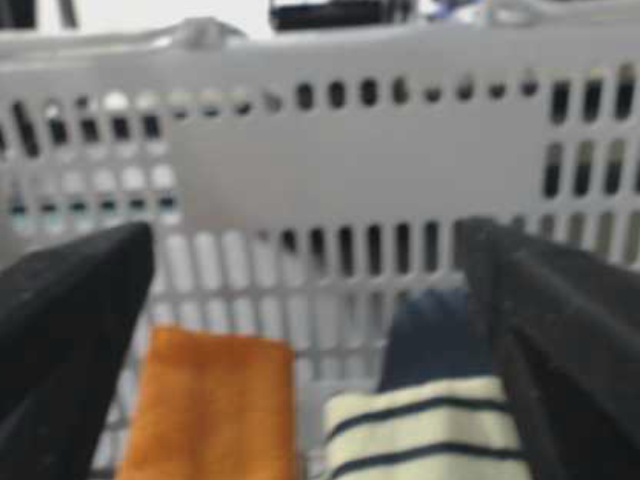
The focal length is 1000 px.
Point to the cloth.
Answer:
[211, 423]

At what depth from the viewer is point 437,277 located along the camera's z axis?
48.9 centimetres

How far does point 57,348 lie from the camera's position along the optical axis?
11.0 centimetres

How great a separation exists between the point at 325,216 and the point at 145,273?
0.337 meters

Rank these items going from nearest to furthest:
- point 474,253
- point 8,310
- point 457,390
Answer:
point 8,310 < point 474,253 < point 457,390

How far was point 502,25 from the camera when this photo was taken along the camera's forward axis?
0.442 metres

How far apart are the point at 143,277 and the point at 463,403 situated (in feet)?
0.808

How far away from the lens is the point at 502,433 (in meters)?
0.367

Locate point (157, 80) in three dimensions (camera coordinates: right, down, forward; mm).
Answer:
(-69, -68, 423)

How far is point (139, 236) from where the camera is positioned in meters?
0.139

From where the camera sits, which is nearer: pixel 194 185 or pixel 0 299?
pixel 0 299

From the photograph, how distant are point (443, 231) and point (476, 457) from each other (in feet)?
0.511

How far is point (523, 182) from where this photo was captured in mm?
479

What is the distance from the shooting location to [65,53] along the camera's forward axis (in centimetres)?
41.6

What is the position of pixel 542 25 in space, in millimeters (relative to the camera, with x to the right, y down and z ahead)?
(98, -95, 443)

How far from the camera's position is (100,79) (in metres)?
0.419

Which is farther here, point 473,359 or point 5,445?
point 473,359

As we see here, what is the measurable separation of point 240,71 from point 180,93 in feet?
0.091
